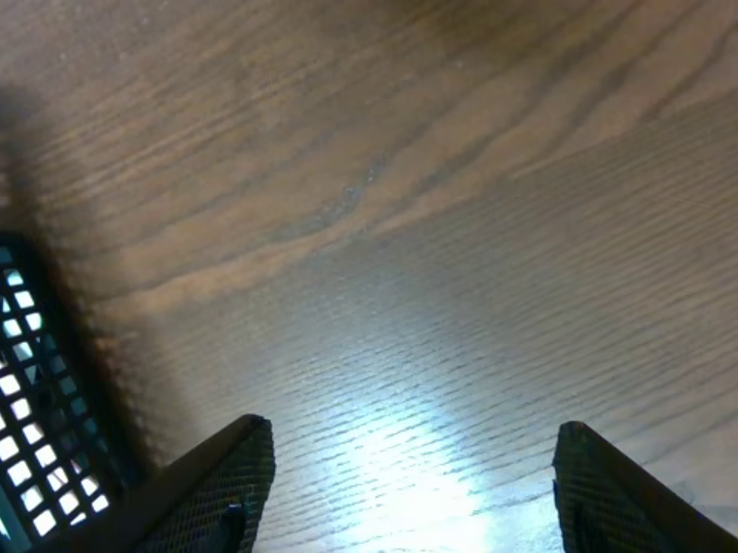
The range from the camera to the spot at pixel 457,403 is 10.3 in.
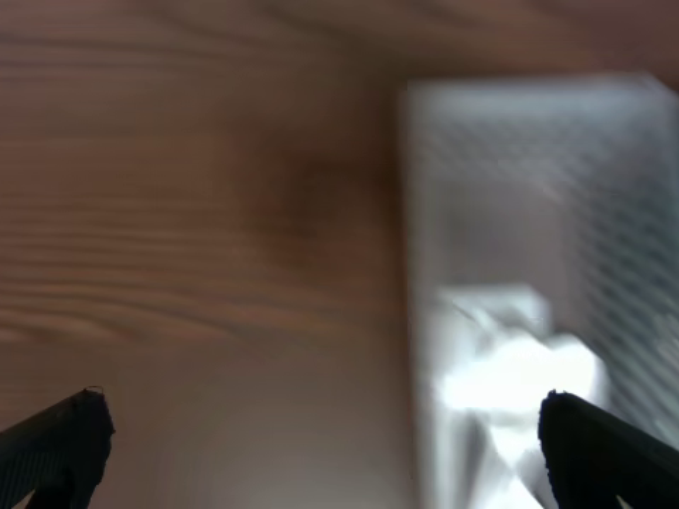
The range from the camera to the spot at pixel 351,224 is 12.1 in.
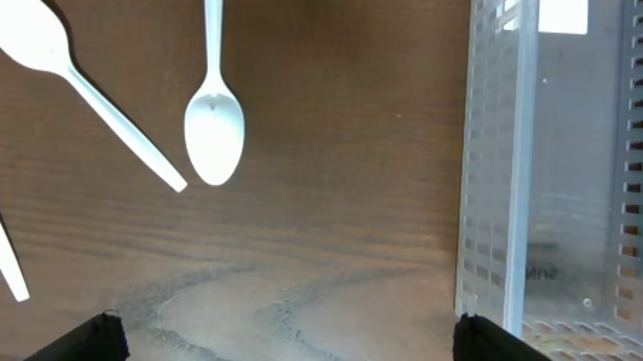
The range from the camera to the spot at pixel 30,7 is 10.5 in.
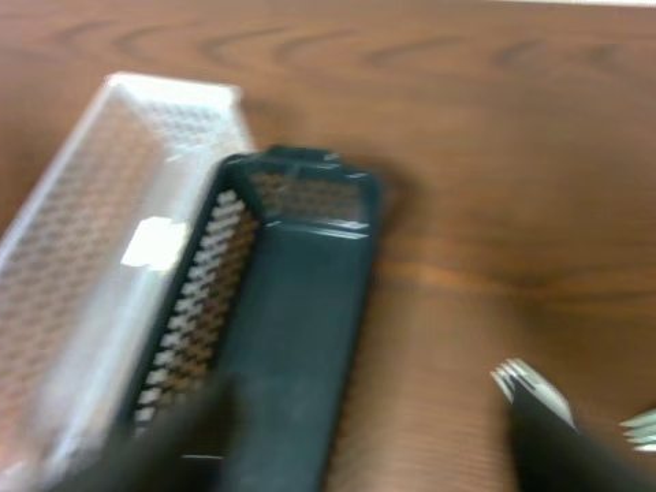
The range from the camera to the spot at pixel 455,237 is 14.6 in.
